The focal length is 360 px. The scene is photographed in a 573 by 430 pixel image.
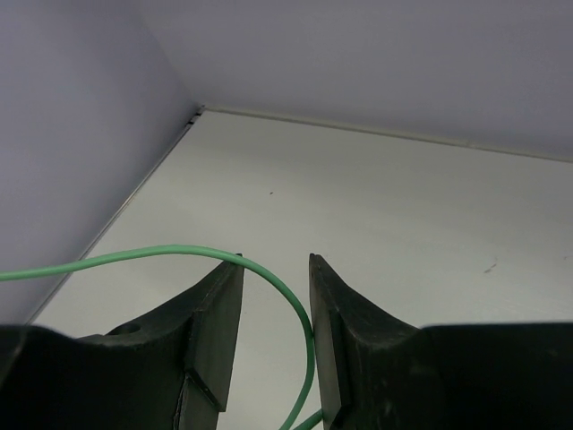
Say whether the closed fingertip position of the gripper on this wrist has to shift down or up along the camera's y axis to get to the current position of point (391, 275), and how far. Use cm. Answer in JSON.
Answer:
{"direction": "down", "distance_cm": 5.6}

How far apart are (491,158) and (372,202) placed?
18.1 cm

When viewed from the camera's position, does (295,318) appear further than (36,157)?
No

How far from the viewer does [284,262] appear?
52.4 cm

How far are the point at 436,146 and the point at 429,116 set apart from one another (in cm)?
4.9

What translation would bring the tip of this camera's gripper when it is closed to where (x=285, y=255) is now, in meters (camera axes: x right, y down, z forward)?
(0.001, 0.038, 0.381)

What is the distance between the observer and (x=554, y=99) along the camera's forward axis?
16.85 inches

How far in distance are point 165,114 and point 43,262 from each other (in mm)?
402

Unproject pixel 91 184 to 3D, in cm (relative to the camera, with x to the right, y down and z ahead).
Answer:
(-40.2, -6.9, 71.9)

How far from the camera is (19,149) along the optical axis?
604mm

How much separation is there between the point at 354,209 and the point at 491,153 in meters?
0.21

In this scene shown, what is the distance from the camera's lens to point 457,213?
47.8cm

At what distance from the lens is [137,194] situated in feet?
2.39

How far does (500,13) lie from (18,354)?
495 mm

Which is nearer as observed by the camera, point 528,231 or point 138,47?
point 528,231

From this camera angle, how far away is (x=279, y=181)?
620 millimetres

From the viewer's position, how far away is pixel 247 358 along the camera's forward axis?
0.46 meters

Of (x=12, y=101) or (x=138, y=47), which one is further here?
(x=138, y=47)

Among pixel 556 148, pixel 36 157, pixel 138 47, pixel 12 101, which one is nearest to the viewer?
pixel 556 148

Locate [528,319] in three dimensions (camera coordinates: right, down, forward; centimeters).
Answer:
(26.3, 11.1, 38.2)

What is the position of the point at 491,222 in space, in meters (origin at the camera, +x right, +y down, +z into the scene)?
(0.264, 0.006, 0.456)

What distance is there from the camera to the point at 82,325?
1.906 ft

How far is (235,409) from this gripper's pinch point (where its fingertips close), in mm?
357

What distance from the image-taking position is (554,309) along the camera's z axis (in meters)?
0.38

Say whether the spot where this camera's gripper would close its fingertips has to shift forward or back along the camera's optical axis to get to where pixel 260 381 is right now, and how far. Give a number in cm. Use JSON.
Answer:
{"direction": "forward", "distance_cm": 29.0}

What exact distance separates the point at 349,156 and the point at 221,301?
0.53 meters

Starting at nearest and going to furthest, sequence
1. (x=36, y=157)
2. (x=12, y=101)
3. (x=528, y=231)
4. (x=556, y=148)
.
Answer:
(x=528, y=231) → (x=556, y=148) → (x=12, y=101) → (x=36, y=157)
